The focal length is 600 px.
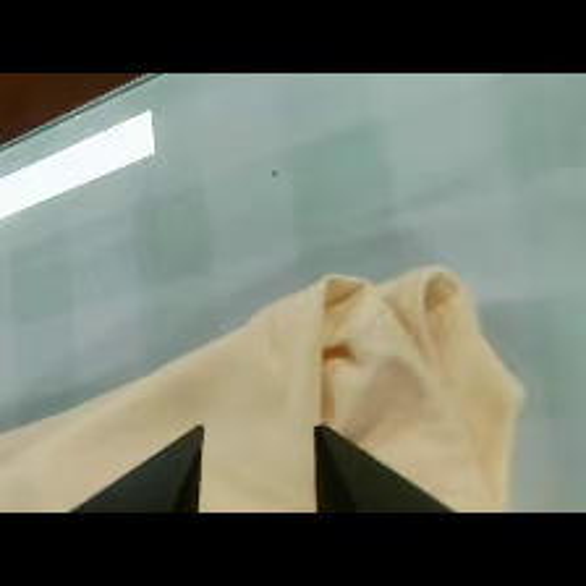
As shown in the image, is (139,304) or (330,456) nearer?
(330,456)

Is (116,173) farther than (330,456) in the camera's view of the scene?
Yes

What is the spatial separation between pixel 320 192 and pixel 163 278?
0.079 m

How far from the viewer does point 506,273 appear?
0.196 metres

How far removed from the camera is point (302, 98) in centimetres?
23.6

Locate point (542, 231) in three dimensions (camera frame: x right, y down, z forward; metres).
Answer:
(0.092, -0.030, 0.192)

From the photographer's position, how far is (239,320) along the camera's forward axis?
0.792 ft

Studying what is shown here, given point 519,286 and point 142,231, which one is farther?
point 142,231

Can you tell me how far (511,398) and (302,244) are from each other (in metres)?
0.093

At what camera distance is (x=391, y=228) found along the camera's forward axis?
0.705 ft

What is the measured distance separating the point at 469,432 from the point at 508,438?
0.039 feet

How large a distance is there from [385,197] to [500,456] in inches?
3.82

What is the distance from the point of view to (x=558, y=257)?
7.44 inches

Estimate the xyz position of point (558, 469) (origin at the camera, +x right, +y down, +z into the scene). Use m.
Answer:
(0.093, 0.044, 0.185)

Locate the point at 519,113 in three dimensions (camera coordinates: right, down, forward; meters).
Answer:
(0.087, -0.070, 0.198)

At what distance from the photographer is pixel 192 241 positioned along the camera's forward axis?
25.6 centimetres

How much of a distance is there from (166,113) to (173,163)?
2.4 centimetres

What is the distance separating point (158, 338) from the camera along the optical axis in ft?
0.852

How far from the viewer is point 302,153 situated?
9.23 inches

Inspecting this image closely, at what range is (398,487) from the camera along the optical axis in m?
0.144

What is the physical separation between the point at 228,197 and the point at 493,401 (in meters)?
0.129
